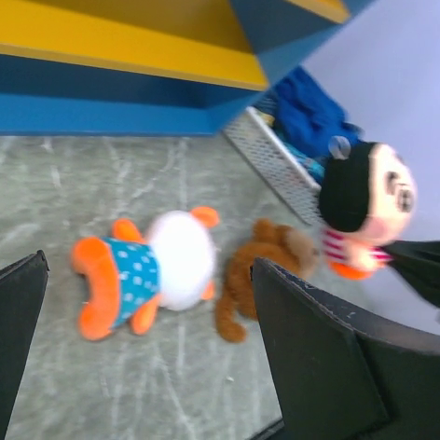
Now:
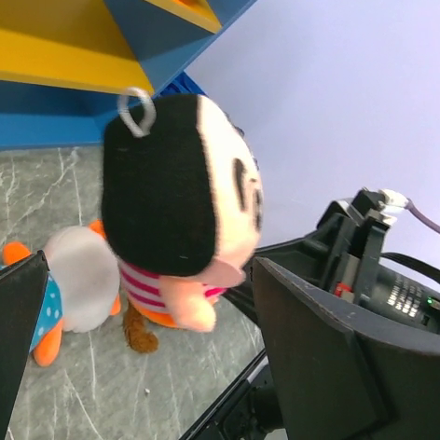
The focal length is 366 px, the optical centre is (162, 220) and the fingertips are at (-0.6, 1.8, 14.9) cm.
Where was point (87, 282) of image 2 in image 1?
[183, 264]
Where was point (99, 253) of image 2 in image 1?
[197, 237]
